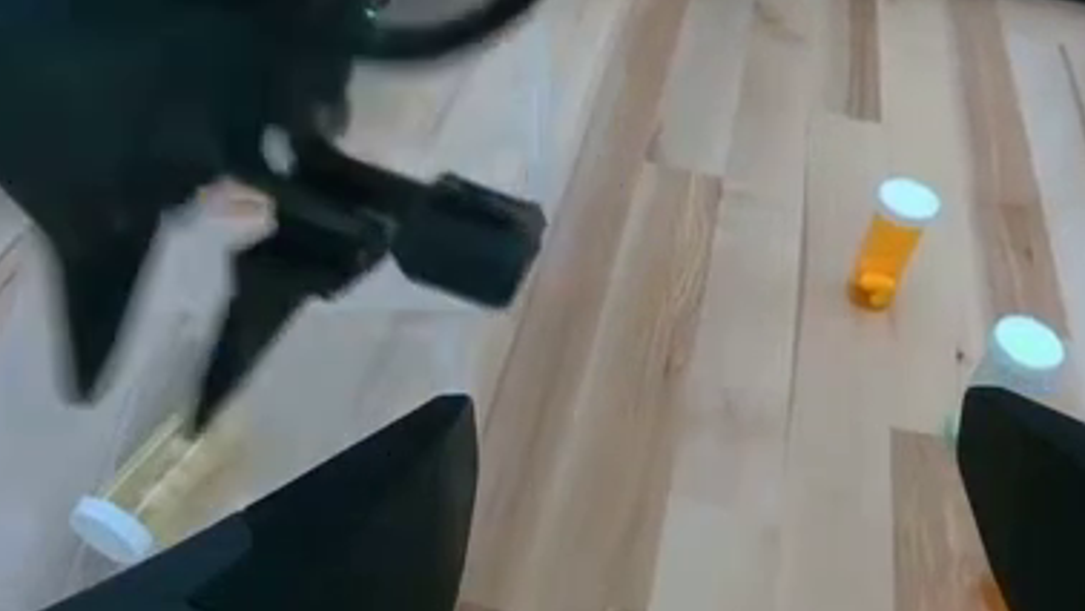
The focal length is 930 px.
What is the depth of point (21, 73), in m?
0.18
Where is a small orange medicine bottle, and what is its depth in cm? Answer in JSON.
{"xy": [902, 199], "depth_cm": 41.4}
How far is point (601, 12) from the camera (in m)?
0.62
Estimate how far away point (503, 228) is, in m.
0.25
